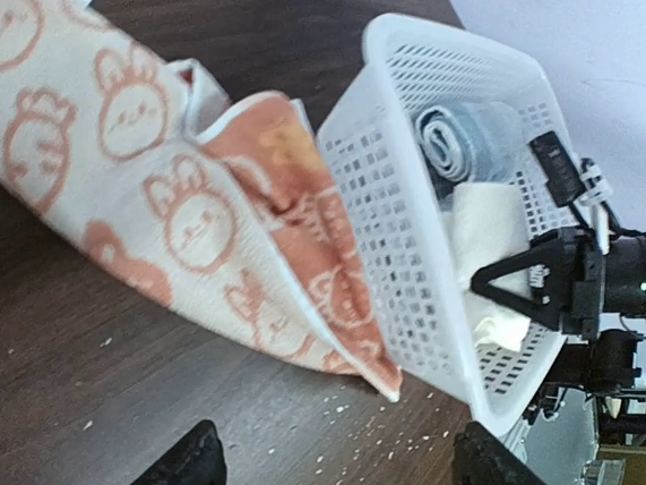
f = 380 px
- Could you tell me how far apart the spot at pixel <380, 104> and the spot at pixel <103, 70> really are?
A) 2.4 cm B) 8.2 cm C) 15.2 cm D) 4.4 cm
- C
- Tell me the distance between the camera and the spot at pixel <282, 280>.
A) 35.8 cm B) 59.4 cm C) 13.1 cm D) 21.6 cm
- D
- Give the depth of the spot at pixel <343, 44> relative to the camera.
A) 31.7 cm B) 20.4 cm
- A
